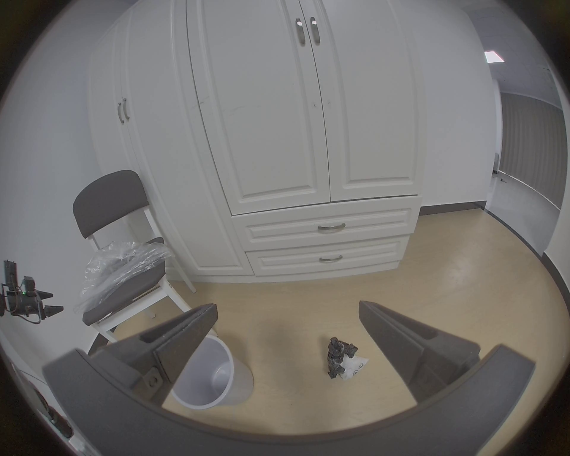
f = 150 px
Straight-line distance, the surface at (308,369) to the surface at (261,152): 79 cm.
Seen from the camera, the surface at (330,356) lies at a depth of 39 cm.
The estimated distance from the surface at (209,345) to the surface at (172,123) is 79 cm.
From the lens, the surface at (411,251) is about 81 cm away.
